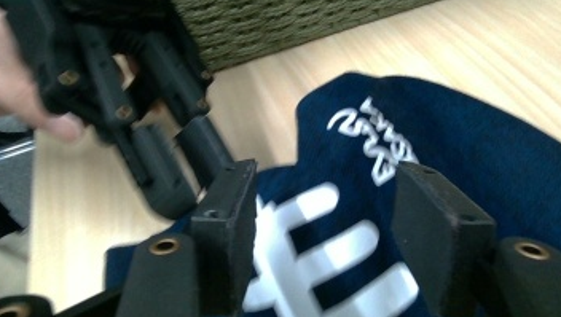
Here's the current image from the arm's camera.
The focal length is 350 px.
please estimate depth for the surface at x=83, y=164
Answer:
260 mm
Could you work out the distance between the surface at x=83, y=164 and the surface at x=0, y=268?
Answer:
135 mm
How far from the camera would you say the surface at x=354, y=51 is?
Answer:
297 mm
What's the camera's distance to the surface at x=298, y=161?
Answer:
236 mm
